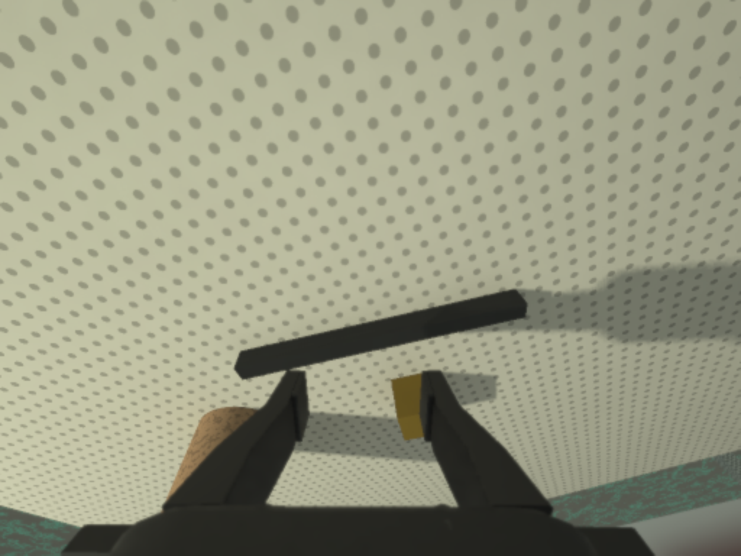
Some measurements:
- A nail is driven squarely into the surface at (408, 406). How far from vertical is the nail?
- 90 deg.
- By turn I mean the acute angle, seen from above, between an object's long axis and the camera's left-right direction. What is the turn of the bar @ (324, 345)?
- 13 deg.
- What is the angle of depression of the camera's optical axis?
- 56 deg.
